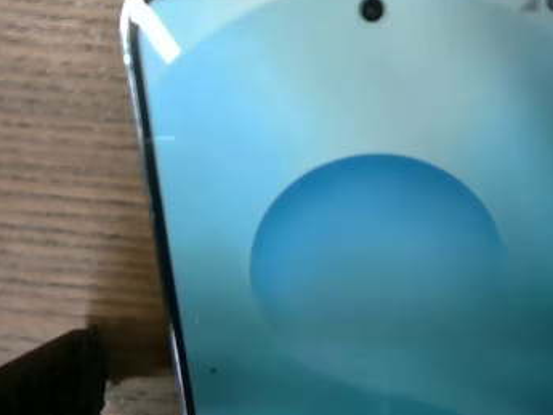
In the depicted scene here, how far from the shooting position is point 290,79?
0.249 feet

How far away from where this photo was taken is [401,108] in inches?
2.94

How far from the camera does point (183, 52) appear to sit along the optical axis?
7.7cm

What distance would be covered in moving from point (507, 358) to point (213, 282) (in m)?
0.052

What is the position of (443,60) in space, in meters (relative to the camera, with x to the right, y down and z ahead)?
(0.024, -0.021, 0.071)

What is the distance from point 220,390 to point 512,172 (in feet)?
0.209

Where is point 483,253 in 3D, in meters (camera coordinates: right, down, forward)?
(0.033, 0.008, 0.081)

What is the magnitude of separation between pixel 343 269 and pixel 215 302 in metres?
0.023

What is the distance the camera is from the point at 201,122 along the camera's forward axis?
0.081 m

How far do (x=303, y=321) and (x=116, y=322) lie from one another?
3.8 cm

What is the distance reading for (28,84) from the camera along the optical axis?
92 mm

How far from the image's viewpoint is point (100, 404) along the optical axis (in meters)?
0.104

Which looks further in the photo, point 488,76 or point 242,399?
point 242,399

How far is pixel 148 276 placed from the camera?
0.101 m

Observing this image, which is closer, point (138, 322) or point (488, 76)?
point (488, 76)

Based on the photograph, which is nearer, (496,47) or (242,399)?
(496,47)

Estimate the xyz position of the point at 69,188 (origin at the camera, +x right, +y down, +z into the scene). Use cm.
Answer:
(-3.6, -0.4, 9.7)

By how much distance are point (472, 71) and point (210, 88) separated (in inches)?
1.52

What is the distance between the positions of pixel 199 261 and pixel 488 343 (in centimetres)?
5.1

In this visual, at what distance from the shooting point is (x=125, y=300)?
10.3cm

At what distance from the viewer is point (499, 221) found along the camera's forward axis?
79 mm
